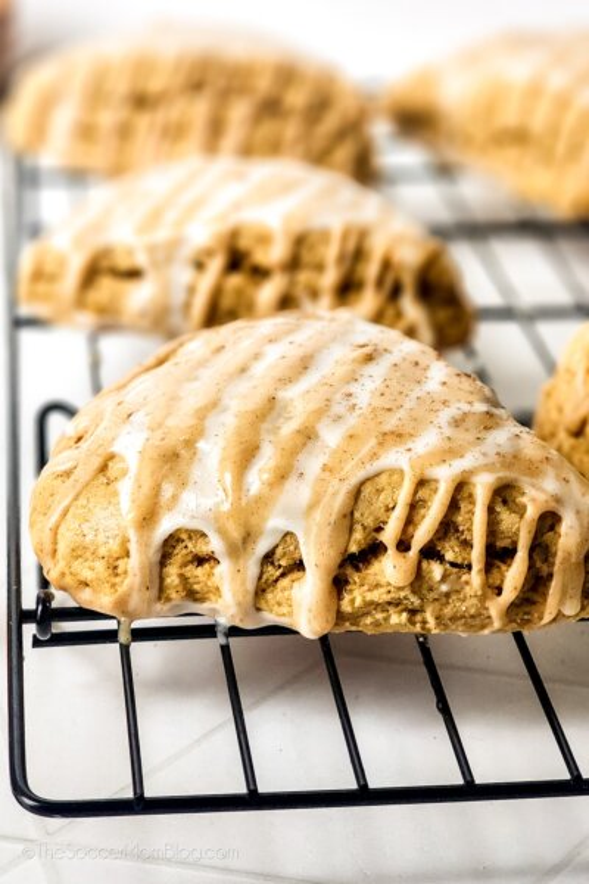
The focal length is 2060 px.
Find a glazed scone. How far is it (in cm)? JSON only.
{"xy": [243, 251], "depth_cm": 49.9}
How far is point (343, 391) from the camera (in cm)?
41.0
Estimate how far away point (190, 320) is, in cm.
49.7
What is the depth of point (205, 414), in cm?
40.5
